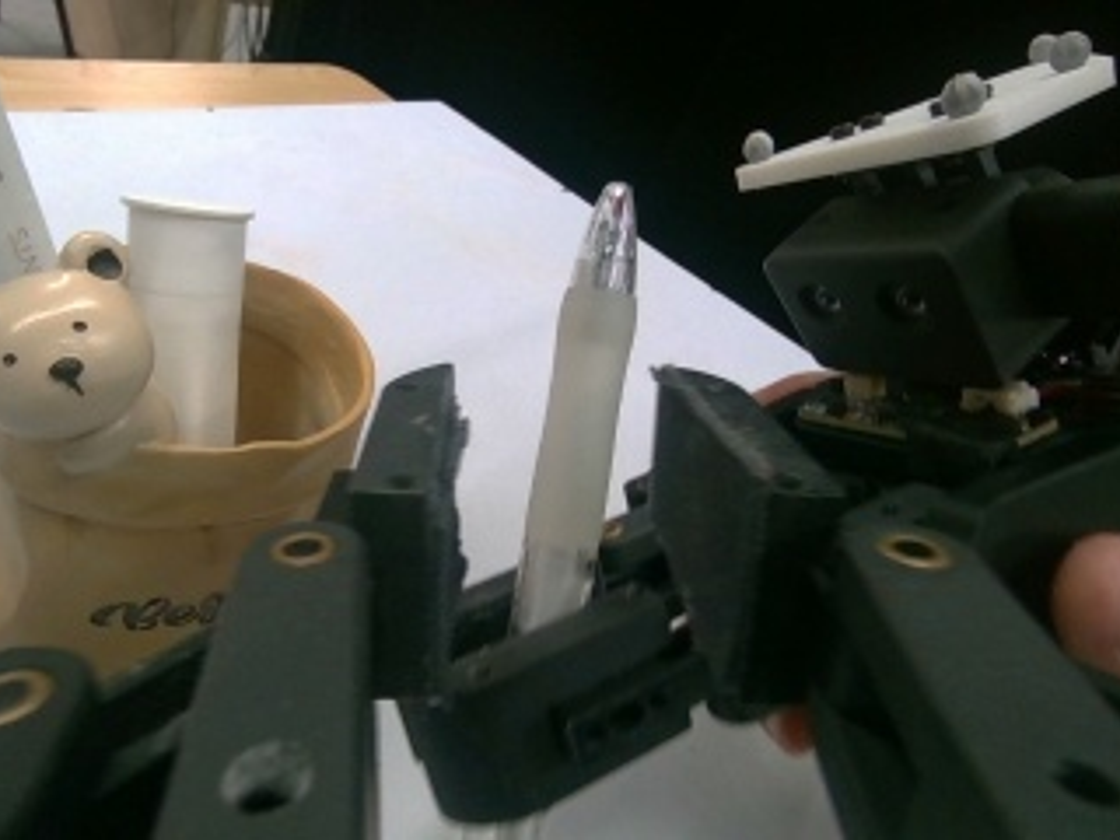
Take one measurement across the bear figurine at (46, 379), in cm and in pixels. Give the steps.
Actual size ~ 3.2 cm
Edges: (0, 286), (91, 471)
Size in pixels = sqrt((91 - 0)**2 + (471 - 286)**2) = 206 px
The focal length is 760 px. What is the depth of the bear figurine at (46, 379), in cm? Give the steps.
Depth = focal length * actual size / size in pixels = 760 * 3.2 / 206 = 11.8 cm
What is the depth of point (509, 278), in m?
0.393
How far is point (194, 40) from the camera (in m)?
1.614
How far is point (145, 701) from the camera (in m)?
0.071
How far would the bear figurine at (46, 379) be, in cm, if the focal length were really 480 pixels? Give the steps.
Depth = focal length * actual size / size in pixels = 480 * 3.2 / 206 = 7.5 cm
